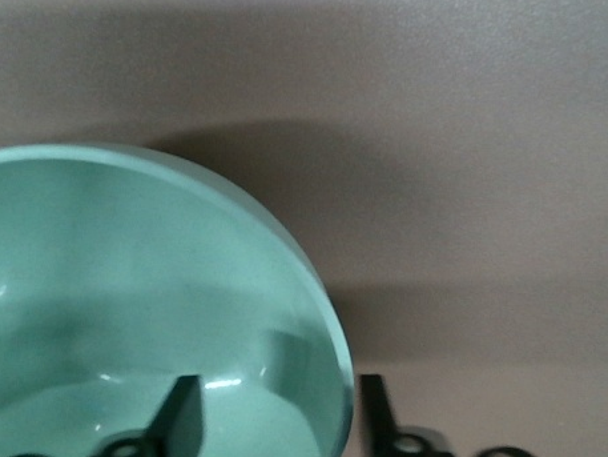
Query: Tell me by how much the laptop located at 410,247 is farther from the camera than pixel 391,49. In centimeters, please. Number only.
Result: no laptop in view
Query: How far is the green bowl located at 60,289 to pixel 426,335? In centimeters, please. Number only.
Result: 13.3
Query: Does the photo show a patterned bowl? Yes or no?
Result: no
